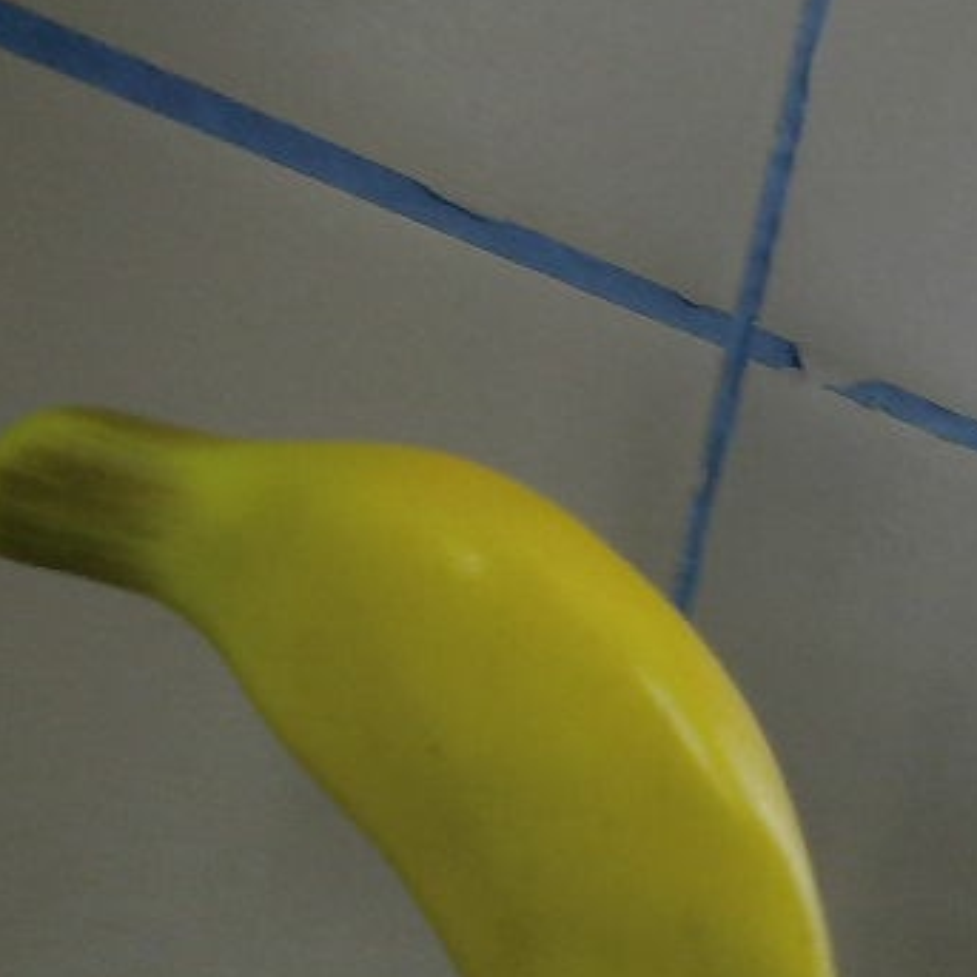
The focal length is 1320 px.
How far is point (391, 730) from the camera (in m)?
0.123
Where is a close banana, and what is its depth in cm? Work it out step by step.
Pixel: (516, 719)
Edge pixels: (356, 822), (620, 559)
Size in pixels = √((620 − 356)² + (822 − 559)²) = 373 px
Real size ≈ 3.6 cm
Depth = focal length × real size ÷ size in pixels = 1320 × 3.6 ÷ 373 = 12.7 cm
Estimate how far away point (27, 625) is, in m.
0.259
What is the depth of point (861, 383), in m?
0.355
